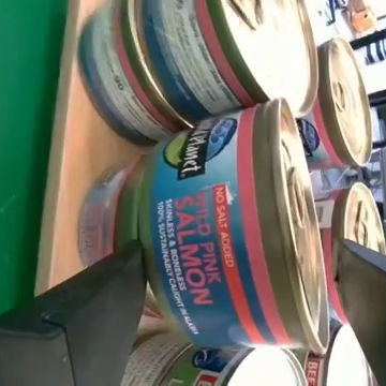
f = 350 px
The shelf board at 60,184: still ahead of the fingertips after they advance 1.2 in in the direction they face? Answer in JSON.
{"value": true}

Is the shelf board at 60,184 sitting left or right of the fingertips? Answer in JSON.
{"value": "left"}

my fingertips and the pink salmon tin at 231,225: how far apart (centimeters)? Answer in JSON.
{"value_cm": 2.0}

